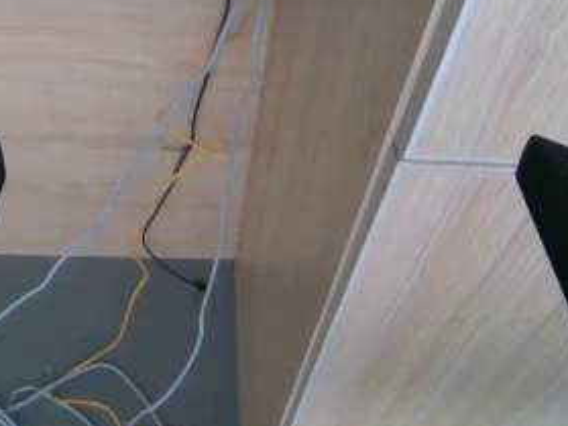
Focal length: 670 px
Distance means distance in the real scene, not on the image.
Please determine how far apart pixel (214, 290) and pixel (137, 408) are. 26.6 cm
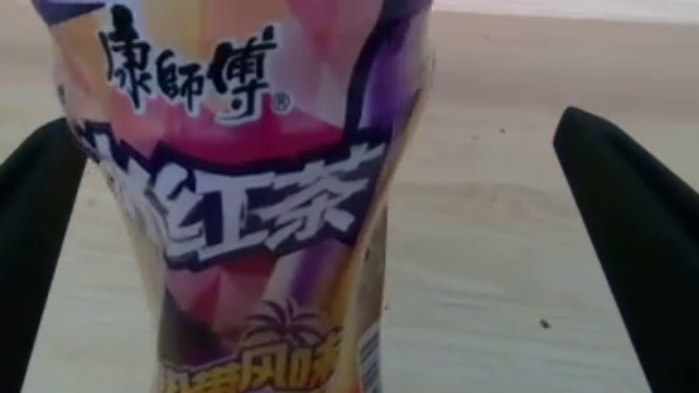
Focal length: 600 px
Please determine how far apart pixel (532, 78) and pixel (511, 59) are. 2.4 cm
